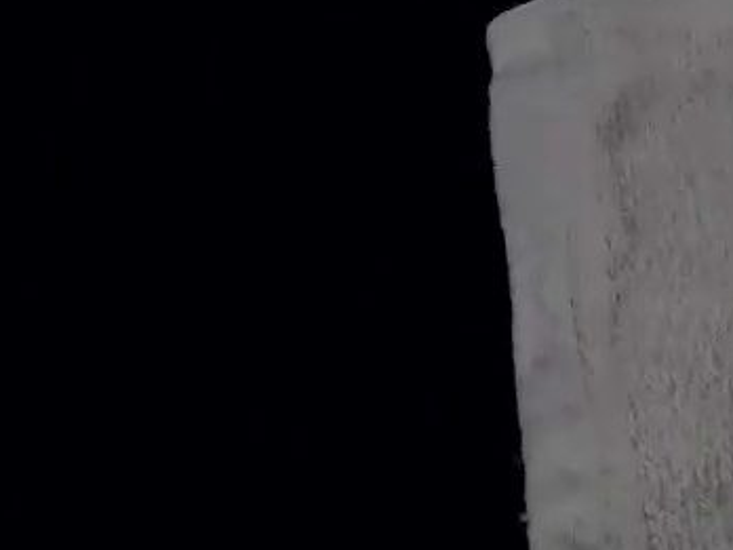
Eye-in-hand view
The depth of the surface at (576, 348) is 18.5 cm.
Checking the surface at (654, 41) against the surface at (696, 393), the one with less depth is the surface at (696, 393).
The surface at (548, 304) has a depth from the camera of 18.9 cm.
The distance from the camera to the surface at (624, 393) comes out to 18.1 cm.
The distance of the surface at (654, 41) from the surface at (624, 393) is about 6.9 cm.
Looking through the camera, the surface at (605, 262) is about 19.1 cm away.
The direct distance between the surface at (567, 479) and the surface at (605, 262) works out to 3.8 cm.
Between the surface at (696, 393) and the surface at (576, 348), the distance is 2.1 cm.
